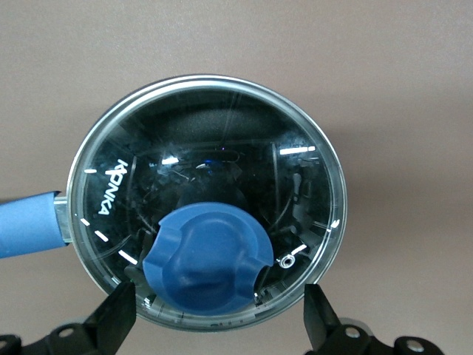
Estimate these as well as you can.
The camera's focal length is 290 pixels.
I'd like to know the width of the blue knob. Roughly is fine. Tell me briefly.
Looks like 6 cm.
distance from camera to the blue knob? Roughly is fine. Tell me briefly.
Estimated at 14 cm.
